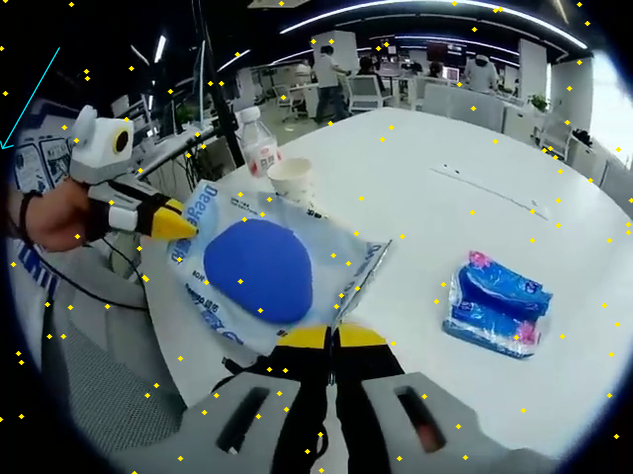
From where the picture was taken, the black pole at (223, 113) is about 20.7 inches away.
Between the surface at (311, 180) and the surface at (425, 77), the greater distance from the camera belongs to the surface at (425, 77).
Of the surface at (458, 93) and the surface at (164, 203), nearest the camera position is the surface at (164, 203).
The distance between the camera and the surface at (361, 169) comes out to 16.8 inches.
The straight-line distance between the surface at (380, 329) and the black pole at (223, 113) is 27.1 inches.
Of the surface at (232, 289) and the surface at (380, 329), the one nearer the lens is the surface at (232, 289).
